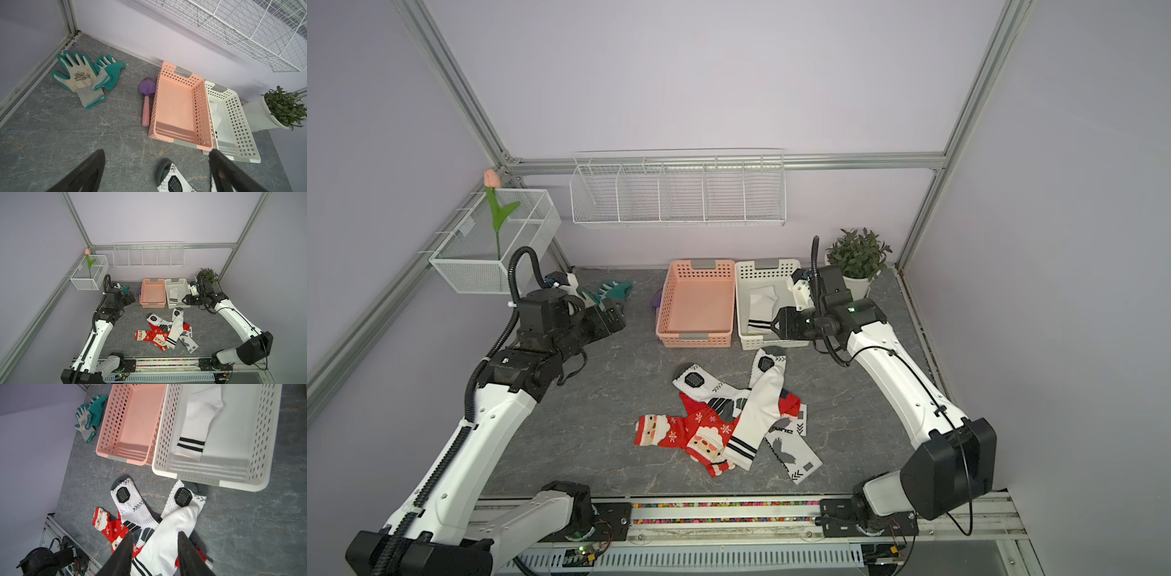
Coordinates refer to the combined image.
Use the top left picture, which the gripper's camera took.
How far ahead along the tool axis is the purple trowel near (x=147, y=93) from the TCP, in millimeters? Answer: 315 mm more.
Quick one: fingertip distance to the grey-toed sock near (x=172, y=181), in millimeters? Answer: About 295 mm.
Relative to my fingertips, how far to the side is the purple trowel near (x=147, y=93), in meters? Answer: Roughly 0.029 m left.
